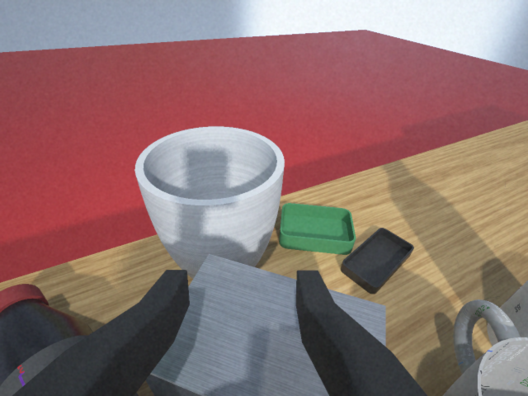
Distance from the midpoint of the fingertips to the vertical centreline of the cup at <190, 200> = 4 in
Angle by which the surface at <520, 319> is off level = 90°
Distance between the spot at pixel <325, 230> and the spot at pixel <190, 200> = 6 in
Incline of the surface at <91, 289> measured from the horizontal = 0°
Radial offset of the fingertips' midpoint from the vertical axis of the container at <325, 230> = 6 in
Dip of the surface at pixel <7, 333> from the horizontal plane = 25°
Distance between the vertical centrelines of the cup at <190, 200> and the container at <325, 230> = 4 in
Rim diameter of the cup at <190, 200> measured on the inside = 3 in
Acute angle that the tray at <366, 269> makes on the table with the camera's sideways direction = 42°
